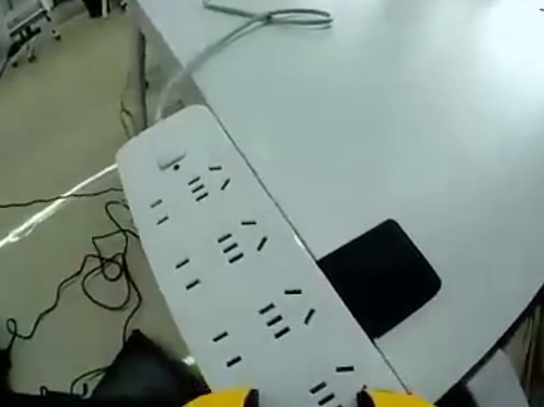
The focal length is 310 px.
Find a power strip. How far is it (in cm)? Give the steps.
Pixel: (263, 324)
Endpoints: (184, 340), (309, 254)
Apparent size = √((309 - 184)² + (340 - 254)²) = 152 px
Real size ≈ 7.2 cm
Depth = focal length · real size / apparent size = 310 · 7.2 / 152 = 14.7 cm
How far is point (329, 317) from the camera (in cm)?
13.7
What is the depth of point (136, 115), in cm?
91.2
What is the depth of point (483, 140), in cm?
21.9
